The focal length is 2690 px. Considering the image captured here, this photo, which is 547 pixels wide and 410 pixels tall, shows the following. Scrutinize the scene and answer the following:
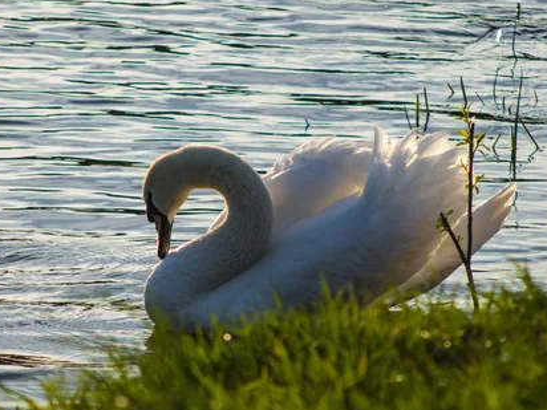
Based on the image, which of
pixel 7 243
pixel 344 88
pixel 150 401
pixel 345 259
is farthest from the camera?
pixel 344 88

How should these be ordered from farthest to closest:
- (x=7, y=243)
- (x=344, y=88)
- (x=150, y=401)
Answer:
(x=344, y=88) → (x=7, y=243) → (x=150, y=401)

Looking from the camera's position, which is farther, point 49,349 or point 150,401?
point 49,349

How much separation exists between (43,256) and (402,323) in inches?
293

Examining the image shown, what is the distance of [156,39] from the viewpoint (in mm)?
28320

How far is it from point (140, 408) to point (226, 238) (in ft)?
20.9

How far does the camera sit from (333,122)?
22528mm

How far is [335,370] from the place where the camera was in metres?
8.42

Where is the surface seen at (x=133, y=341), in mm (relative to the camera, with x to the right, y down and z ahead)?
(-734, 716, 14066)

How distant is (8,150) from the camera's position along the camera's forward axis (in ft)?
69.7

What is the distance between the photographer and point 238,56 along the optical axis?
88.5ft

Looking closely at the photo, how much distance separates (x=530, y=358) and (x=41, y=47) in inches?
778

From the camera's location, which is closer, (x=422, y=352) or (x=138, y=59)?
(x=422, y=352)

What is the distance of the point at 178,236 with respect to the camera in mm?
17992

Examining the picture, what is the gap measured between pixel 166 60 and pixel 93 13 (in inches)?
157

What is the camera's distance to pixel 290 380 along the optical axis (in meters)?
8.44

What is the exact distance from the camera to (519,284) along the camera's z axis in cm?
1433

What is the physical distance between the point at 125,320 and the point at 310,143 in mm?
1512

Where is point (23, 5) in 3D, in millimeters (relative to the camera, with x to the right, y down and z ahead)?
(-2914, -2319, 31268)

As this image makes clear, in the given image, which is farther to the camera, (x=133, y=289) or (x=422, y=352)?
(x=133, y=289)

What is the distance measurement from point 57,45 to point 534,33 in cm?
523

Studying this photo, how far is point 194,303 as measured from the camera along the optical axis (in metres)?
14.4

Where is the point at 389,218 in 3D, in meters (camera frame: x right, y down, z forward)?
(0.60, 0.07, 13.85)
